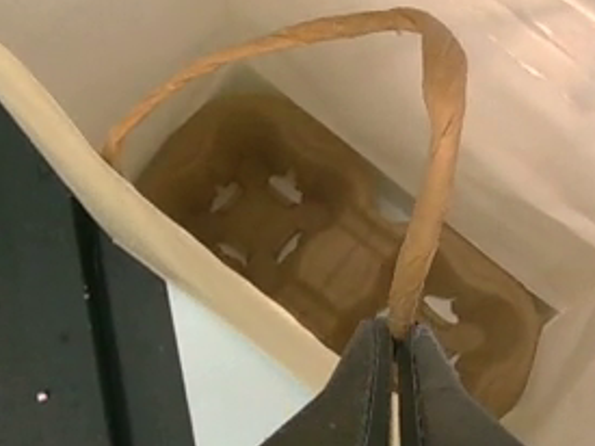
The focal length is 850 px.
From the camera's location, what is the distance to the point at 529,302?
42.6 centimetres

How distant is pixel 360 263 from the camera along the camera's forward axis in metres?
0.458

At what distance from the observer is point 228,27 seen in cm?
38.1

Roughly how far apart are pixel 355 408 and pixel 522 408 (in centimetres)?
31.1

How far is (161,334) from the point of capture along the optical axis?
0.468 m

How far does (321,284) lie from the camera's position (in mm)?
458

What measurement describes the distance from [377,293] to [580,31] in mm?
234

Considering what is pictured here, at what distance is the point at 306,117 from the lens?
463mm

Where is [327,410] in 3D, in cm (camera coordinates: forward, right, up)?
(10.1, 0.4, -2.2)

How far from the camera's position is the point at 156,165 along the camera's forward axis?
0.459 meters

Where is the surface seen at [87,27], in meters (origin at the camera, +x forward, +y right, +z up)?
(0.318, -0.074, 0.070)

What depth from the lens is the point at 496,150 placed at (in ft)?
1.049

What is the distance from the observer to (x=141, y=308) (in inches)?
18.56

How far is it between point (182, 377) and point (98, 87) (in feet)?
0.593

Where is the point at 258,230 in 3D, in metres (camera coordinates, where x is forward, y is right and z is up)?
(0.467, -0.020, -0.004)
